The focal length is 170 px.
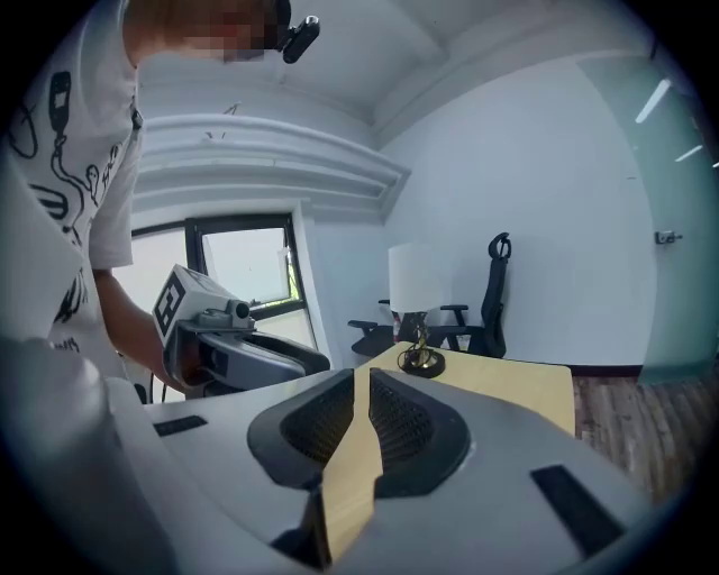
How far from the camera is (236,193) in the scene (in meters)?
1.050

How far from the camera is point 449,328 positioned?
3.211 ft

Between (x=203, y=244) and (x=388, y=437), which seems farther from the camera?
(x=203, y=244)

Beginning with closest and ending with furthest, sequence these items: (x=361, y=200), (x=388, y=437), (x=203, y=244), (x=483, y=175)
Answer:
(x=388, y=437)
(x=483, y=175)
(x=203, y=244)
(x=361, y=200)

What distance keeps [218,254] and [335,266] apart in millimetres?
1067

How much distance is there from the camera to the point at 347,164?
4.213 feet

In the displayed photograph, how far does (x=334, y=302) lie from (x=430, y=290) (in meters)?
1.227

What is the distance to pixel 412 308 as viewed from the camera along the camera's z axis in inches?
16.49

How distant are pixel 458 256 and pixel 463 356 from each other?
110.8cm

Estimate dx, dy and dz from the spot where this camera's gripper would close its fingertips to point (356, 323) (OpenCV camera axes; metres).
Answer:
(-0.022, 0.232, 1.164)

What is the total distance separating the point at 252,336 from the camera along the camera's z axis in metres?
0.174

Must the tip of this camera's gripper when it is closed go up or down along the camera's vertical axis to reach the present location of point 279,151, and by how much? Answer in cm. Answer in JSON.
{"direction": "up", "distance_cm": 100.8}

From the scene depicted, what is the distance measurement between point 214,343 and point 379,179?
1923 mm

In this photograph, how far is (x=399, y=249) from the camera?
43.1cm

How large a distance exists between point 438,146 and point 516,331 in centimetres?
173.4

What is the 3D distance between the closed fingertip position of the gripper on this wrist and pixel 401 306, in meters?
0.353

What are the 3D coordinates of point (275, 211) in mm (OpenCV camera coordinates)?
(-792, -700, 1420)

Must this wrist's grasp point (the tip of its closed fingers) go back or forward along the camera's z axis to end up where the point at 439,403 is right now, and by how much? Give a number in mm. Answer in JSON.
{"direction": "back", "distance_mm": 43}

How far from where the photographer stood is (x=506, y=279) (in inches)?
42.11

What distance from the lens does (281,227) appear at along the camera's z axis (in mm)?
1500

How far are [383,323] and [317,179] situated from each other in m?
1.658

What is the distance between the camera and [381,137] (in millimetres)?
1695

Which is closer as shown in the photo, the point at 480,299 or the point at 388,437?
the point at 388,437

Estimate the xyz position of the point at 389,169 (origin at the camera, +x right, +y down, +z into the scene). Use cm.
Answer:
(27.9, -114.3, 145.0)

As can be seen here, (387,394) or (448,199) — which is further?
(448,199)

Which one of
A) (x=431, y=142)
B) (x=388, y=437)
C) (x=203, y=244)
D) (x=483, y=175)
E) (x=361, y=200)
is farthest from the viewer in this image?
(x=361, y=200)

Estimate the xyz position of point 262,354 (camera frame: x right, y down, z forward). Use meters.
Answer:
(-0.074, 0.051, 0.113)
